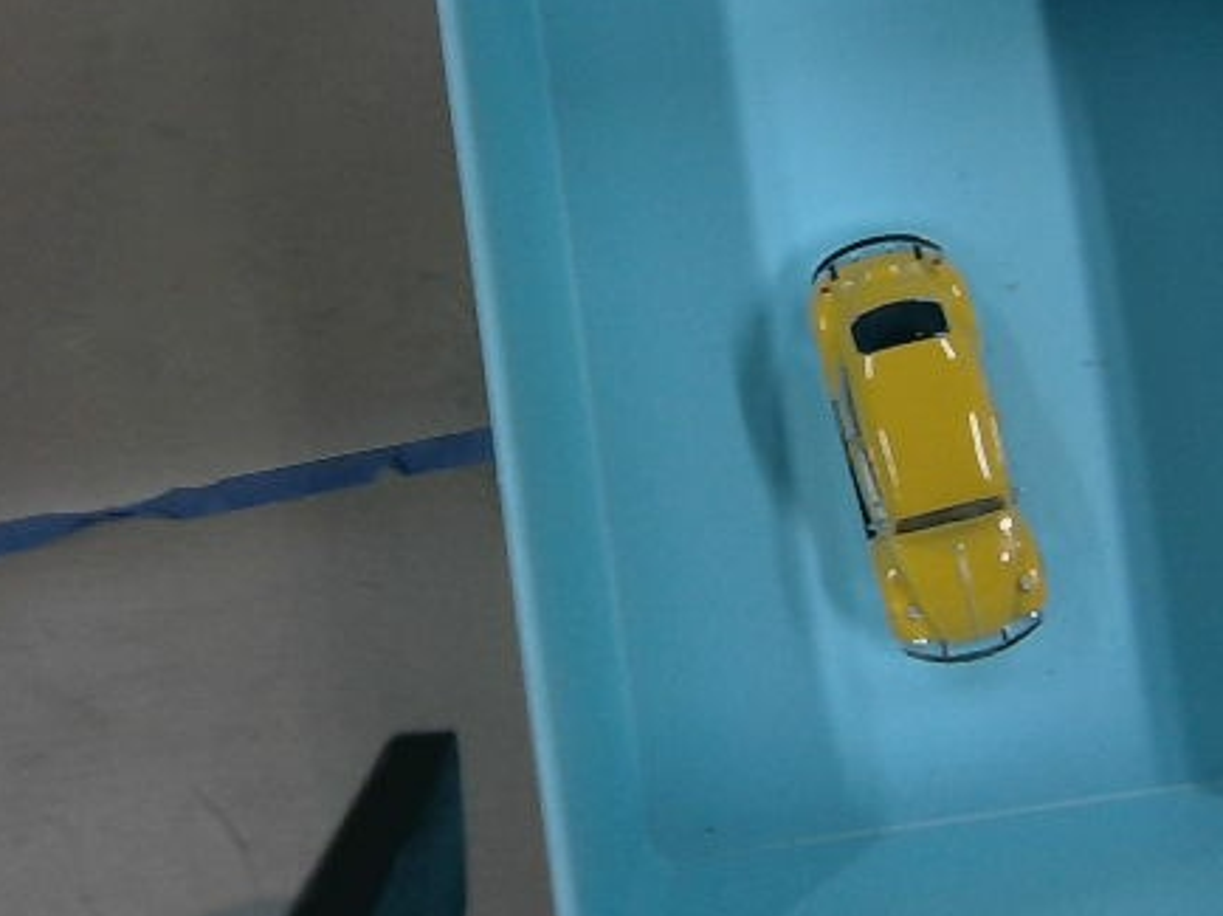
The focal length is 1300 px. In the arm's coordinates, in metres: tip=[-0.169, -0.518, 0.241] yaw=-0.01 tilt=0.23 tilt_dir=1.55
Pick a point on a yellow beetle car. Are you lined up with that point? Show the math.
Yellow beetle car: pixel (897, 333)
Where the gripper would land: (799, 581)
Offset right in the picture ≈ 0.028 m
Offset up in the picture ≈ 0.071 m
Picture right, in the arm's axes = (cos(yaw), sin(yaw)) = (cos(-0.01), sin(-0.01)) = (1.000, -0.010)
Picture up, in the arm's axes = (-sin(yaw), cos(yaw)) = (0.010, 1.000)
Move = offset right * picture right + offset up * picture up = 0.028 * (1.000, -0.010) + 0.071 * (0.010, 1.000) = (0.029, 0.071) m
Target = tip + move = (-0.169, -0.518) + (0.029, 0.071) = (-0.140, -0.447) m
Length of the move = sqrt(0.029^2 + 0.071^2) = 0.077 m
Lined up (within 0.02 m)? 0.077 >= 0.02, so no
